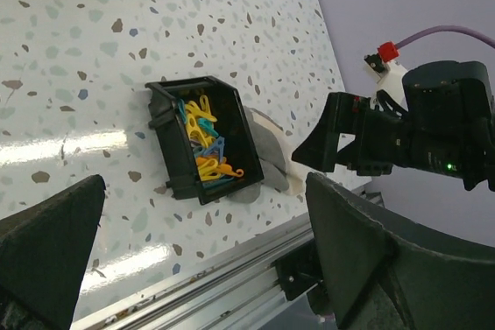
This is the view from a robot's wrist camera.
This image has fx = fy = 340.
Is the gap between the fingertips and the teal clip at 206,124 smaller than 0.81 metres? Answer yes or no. yes
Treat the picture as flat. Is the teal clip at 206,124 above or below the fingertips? above
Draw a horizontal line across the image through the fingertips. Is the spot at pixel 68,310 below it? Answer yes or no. yes
